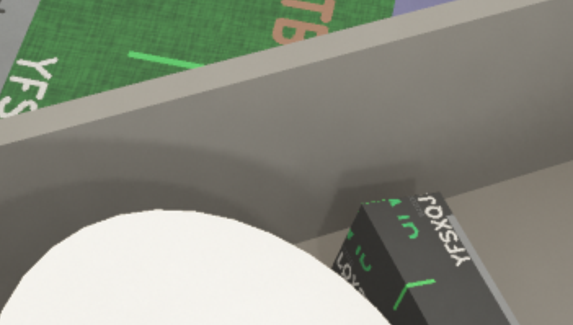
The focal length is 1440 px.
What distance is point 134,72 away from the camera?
2.253 ft

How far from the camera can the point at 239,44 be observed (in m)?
0.70

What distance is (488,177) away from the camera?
649mm

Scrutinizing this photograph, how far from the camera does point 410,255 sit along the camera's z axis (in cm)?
56.7

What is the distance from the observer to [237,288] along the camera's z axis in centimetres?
50.4

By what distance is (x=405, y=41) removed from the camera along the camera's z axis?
0.55 metres

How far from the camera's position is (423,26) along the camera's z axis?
21.68 inches

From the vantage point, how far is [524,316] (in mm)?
612

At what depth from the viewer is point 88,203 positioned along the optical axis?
0.55 m
